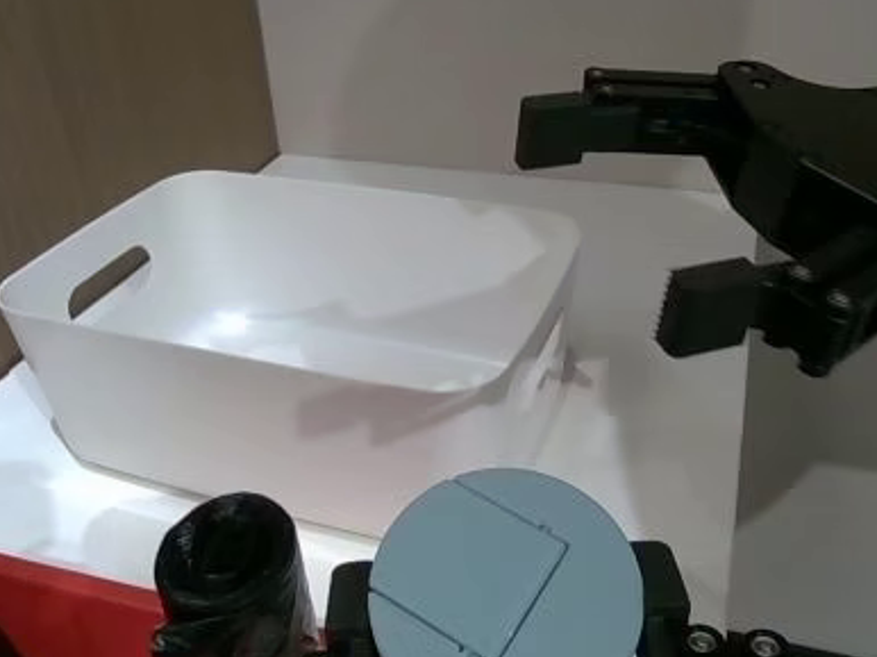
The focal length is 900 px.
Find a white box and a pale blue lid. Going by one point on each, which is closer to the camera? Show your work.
White box: pixel (323, 346), depth ≈ 64.0 cm
Pale blue lid: pixel (505, 578), depth ≈ 16.5 cm
Depths: 16.5 < 64.0
Closer: pale blue lid
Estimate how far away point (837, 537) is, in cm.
102.9
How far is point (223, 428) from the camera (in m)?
0.46
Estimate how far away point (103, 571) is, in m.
0.47
